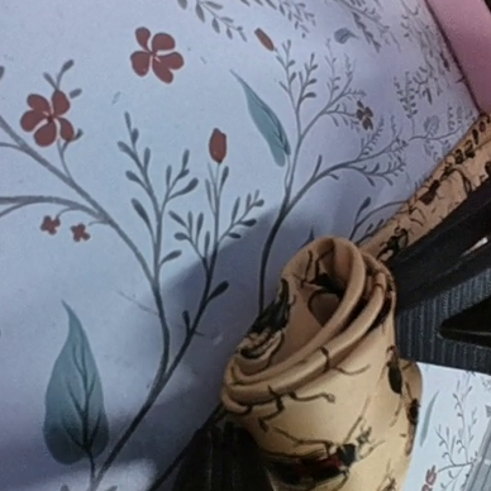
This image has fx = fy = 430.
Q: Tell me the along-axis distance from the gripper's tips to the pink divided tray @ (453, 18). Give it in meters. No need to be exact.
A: 0.27 metres.
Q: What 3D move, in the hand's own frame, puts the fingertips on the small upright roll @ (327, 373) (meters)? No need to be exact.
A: Right by 0.02 metres, up by 0.03 metres, back by 0.00 metres.
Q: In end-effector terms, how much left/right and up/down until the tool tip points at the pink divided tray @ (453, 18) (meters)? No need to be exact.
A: Right by 0.19 metres, up by 0.12 metres.
